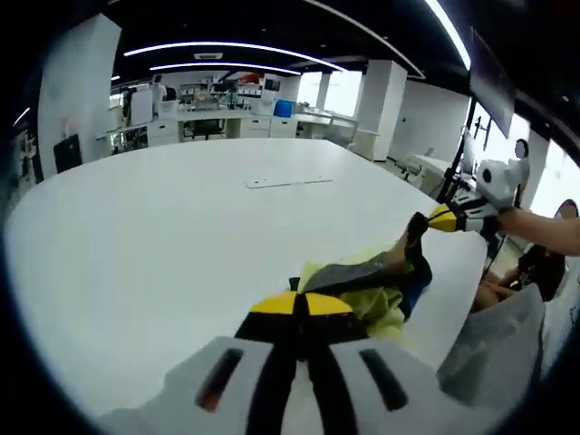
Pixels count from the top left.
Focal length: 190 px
In camera coordinates, the surface at 289,255 has a depth of 33.1 centimeters.
The actual distance between the surface at 263,341 and the surface at 316,171 is close to 67.0 centimeters.
The surface at 386,87 is at a depth of 334.0 centimeters.
Along the camera's viewing axis, the surface at 434,251 is 39.8 centimeters out.
Taking depth into account, the surface at 230,58 and the surface at 289,255 are 721.6 centimeters apart.
Between the surface at 316,171 and the surface at 230,58, the greater distance from the camera belongs to the surface at 230,58.
The surface at 257,60 has a depth from the camera of 513.2 centimeters.
